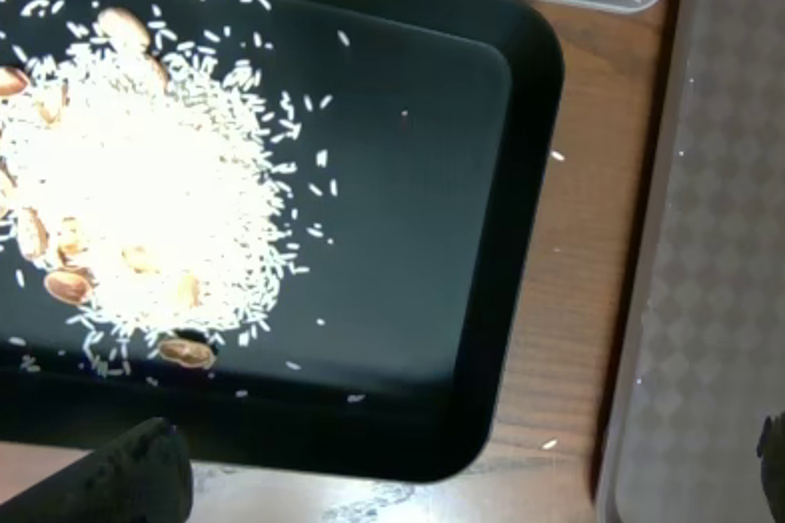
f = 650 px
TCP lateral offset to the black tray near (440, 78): 0.5 in left
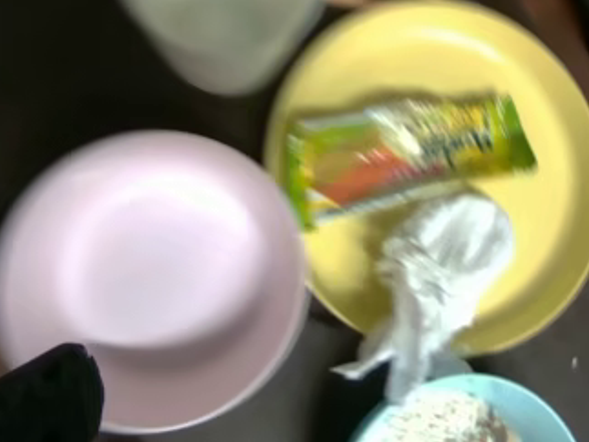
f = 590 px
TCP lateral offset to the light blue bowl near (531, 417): 3.0 in right
